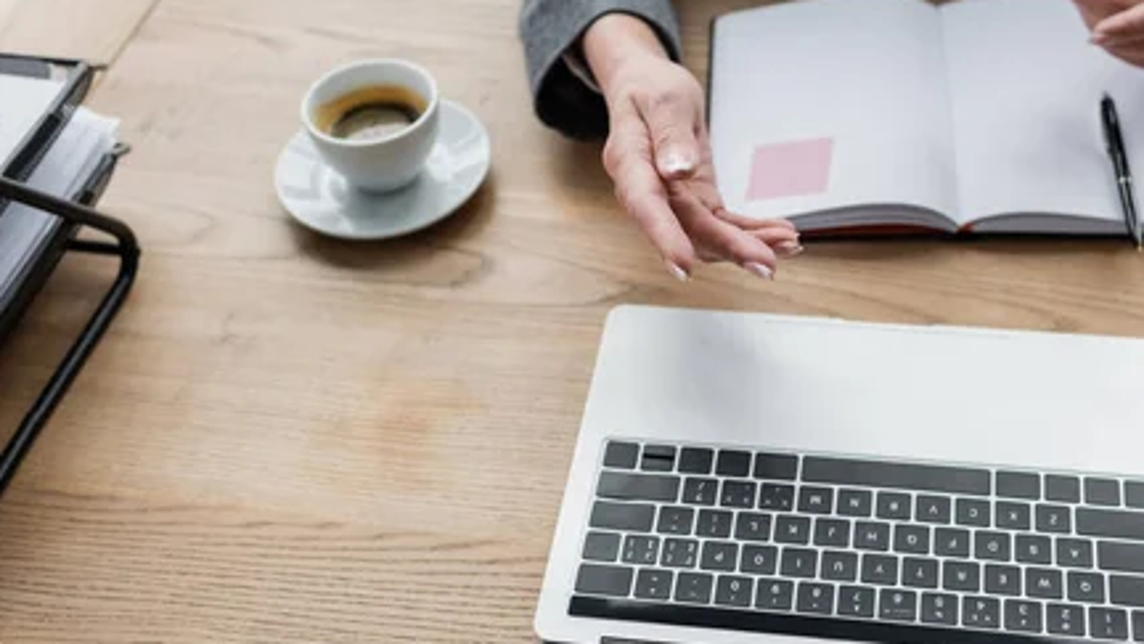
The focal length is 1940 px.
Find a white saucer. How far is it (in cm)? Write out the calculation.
Pixel: (393, 208)
Endpoints: (284, 208), (491, 162)
Size in pixels = sqrt((491 - 284)^2 + (208 - 162)^2) = 212 px
Actual size: about 12.2 cm
Distance = focal length * actual size / size in pixels = 1940 * 12.2 / 212 = 111.6 cm
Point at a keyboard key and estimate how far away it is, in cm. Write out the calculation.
Pixel: (896, 475)
Endpoints: (803, 467), (986, 483)
Size in pixels = sqrt((986 - 803)^2 + (483 - 467)^2) = 184 px
Actual size: about 9.0 cm
Distance = focal length * actual size / size in pixels = 1940 * 9.0 / 184 = 94.9 cm
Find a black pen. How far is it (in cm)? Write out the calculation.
Pixel: (1121, 170)
Endpoints: (1105, 96), (1140, 250)
Size in pixels = sqrt((1140 - 1105)^2 + (250 - 96)^2) = 158 px
Actual size: about 8.7 cm
Distance = focal length * actual size / size in pixels = 1940 * 8.7 / 158 = 106.8 cm
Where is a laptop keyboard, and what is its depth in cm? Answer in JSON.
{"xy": [877, 552], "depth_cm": 93.0}
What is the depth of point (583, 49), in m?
1.148
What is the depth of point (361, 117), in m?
1.122
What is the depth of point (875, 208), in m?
1.069
